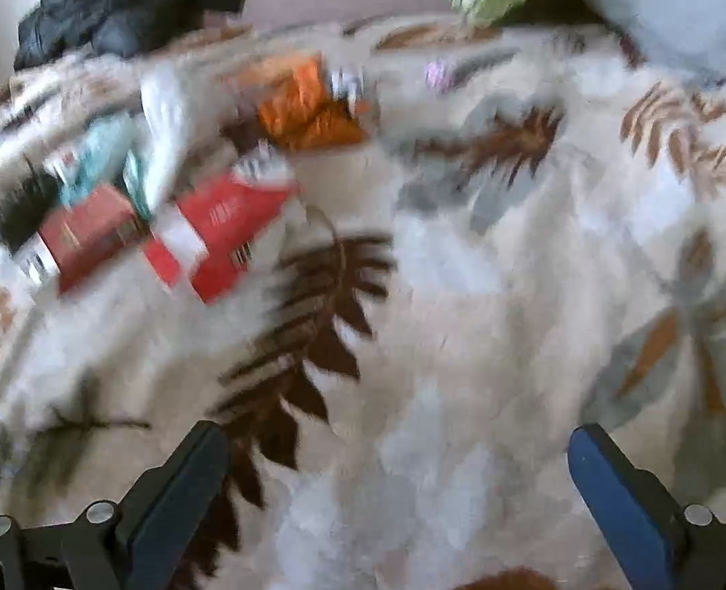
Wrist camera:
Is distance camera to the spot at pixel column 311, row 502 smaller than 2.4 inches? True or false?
False.
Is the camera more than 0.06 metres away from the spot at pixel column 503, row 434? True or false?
True.
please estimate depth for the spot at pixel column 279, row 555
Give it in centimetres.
12.3 centimetres.
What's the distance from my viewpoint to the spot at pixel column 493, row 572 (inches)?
4.4 inches.
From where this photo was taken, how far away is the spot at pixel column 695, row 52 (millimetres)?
299 millimetres.
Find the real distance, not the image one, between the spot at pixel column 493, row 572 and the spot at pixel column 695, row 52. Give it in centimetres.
53.3 centimetres.
